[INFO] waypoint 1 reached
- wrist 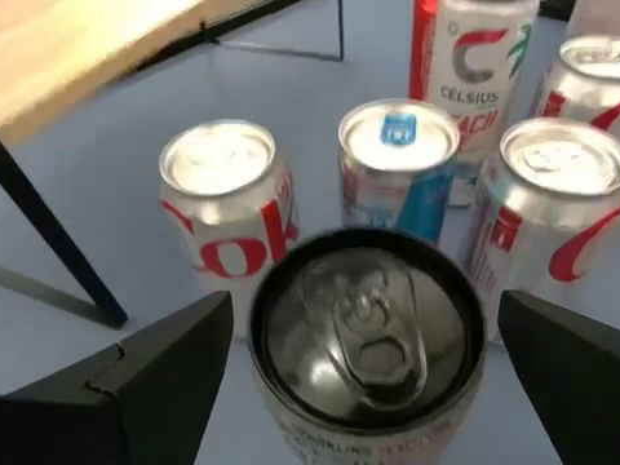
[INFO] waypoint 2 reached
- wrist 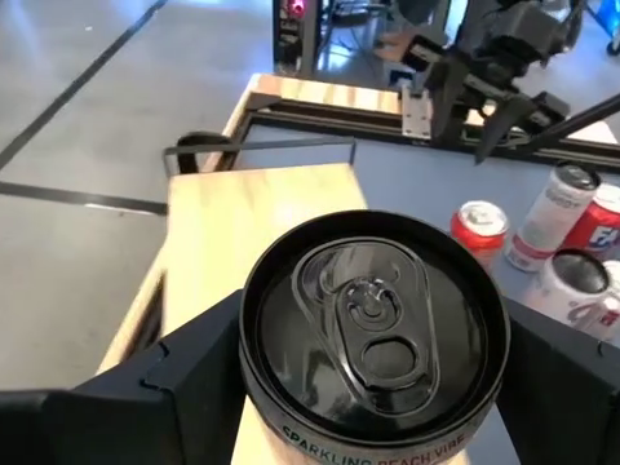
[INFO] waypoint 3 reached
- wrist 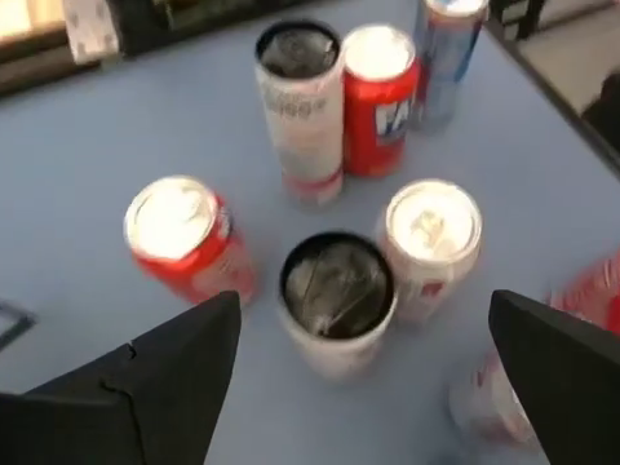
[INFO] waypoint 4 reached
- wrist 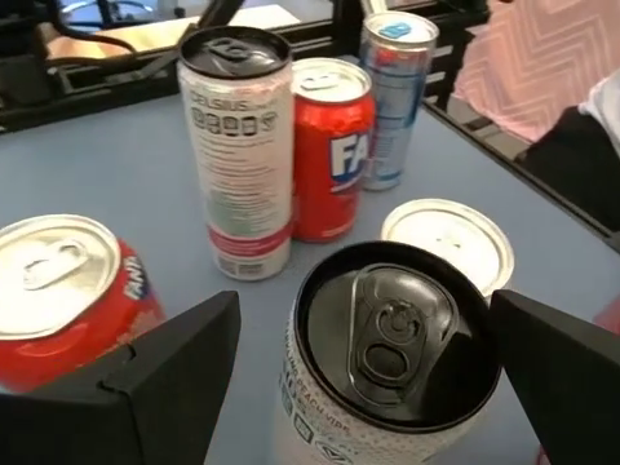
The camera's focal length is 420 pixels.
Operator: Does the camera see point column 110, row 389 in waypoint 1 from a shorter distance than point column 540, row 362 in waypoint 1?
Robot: yes
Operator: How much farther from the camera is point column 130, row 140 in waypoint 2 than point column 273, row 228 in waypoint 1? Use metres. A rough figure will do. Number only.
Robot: 1.90
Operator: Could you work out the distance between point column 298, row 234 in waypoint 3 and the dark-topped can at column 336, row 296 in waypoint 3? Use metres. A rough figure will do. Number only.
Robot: 0.20
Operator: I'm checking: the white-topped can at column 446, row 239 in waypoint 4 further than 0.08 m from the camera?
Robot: yes
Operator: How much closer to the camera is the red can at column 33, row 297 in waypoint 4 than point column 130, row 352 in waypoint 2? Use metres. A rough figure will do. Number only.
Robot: 0.27
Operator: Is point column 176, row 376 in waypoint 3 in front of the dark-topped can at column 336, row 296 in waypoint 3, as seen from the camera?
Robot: yes
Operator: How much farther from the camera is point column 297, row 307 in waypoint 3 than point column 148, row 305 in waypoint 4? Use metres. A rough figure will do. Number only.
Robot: 0.04
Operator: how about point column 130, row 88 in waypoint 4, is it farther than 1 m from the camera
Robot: no
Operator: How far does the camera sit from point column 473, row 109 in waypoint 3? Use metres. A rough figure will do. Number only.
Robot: 0.47
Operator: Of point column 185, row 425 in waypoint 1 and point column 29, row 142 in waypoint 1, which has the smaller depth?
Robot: point column 185, row 425 in waypoint 1
